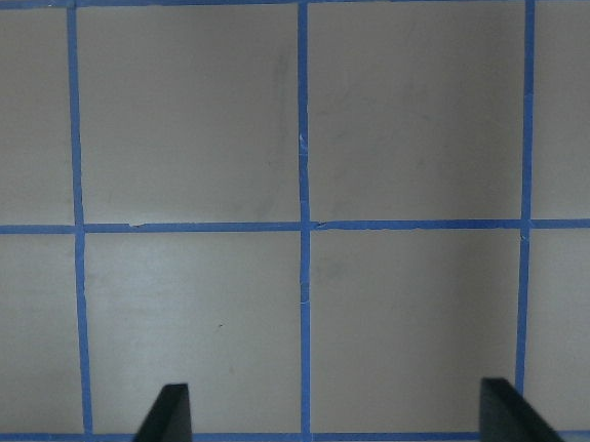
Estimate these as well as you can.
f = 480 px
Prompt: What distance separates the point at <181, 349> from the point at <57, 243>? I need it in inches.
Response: 7.0

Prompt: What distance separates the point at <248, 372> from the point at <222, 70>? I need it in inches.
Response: 13.0

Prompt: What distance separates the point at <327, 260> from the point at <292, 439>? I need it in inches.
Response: 8.1

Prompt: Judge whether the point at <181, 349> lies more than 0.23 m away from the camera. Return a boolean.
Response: true

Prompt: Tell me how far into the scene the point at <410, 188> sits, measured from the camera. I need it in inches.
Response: 20.1

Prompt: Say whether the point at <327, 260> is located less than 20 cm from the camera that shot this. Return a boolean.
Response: false

